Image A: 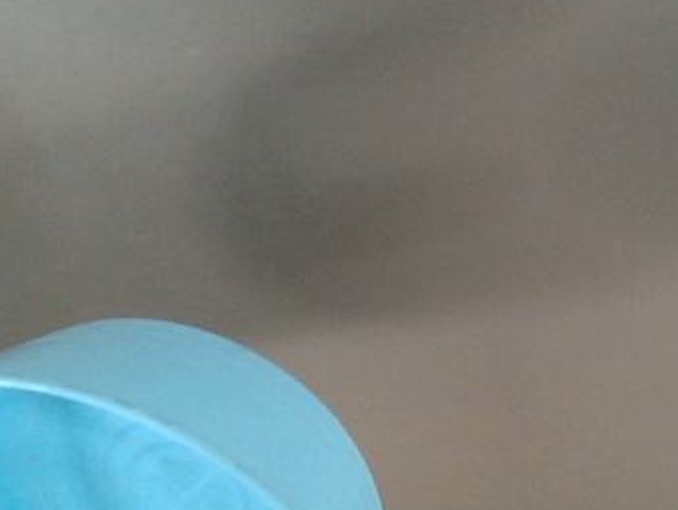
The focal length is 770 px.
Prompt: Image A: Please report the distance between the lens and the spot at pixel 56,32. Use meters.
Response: Approx. 0.349 m.

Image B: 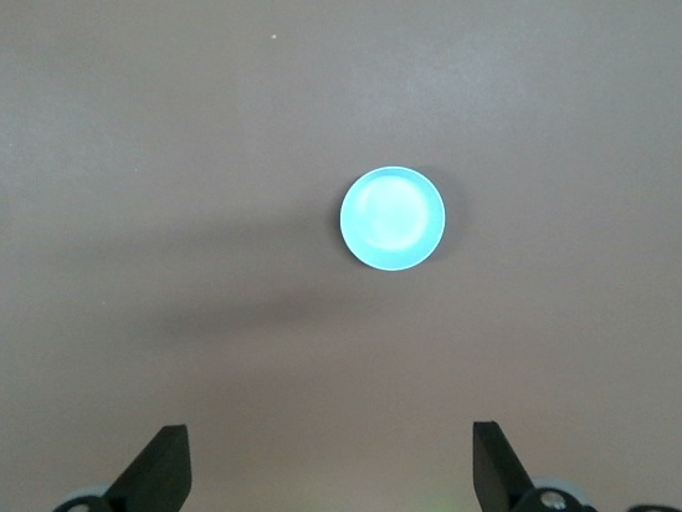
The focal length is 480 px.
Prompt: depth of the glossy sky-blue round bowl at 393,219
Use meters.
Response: Approx. 0.588 m.

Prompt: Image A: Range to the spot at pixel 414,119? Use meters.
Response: Approx. 0.318 m.

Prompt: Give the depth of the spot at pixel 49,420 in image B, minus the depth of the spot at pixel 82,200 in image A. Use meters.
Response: 0.280 m.

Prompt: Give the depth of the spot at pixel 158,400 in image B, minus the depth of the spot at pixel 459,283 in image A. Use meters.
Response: 0.308 m.

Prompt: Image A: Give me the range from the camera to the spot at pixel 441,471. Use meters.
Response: Approx. 0.438 m.

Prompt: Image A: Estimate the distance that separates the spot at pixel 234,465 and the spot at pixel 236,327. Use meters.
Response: Approx. 0.296 m.

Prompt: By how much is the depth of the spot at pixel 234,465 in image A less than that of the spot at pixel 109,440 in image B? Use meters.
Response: 0.558 m.

